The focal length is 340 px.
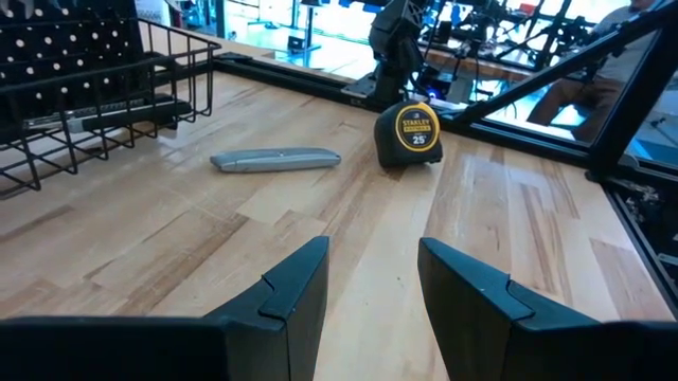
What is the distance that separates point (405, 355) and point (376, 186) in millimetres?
217

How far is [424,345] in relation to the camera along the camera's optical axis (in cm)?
24.5

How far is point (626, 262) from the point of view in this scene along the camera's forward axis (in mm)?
359

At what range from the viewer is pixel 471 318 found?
7.1 cm

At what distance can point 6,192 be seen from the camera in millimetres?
310

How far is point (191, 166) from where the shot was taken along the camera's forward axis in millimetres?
393

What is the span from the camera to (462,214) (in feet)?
1.297

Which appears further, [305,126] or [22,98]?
[305,126]

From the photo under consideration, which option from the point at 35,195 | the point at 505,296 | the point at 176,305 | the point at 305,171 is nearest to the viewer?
the point at 505,296

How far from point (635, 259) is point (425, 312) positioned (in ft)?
0.886

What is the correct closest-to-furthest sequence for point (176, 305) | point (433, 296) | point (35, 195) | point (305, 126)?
point (433, 296), point (176, 305), point (35, 195), point (305, 126)

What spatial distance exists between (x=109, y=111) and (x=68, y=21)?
0.102 meters

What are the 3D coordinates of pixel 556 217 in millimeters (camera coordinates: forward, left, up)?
(418, -263, -29)

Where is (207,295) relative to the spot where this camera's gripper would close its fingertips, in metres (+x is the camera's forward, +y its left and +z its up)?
(0.143, 0.110, -0.057)

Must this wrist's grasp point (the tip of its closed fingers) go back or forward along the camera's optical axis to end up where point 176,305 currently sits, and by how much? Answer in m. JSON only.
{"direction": "forward", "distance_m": 0.133}

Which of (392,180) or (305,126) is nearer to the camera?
(392,180)

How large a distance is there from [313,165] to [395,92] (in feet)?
0.895

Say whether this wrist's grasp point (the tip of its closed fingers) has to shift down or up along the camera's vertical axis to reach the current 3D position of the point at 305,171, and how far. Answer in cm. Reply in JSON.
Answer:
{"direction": "up", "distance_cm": 4.6}

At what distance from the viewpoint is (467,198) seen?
42.7 centimetres

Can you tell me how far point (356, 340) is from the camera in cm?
24.1

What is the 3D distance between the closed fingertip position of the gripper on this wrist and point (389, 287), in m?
0.189

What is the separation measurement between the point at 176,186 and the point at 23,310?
0.537 ft

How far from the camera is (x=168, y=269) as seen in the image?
0.268 metres

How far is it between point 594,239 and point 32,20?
2.092 ft

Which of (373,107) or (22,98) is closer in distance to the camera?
(22,98)

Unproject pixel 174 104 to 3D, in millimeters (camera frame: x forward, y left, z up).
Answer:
(402, 198, 105)

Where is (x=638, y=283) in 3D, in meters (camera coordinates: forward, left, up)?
(0.336, -0.293, -0.089)
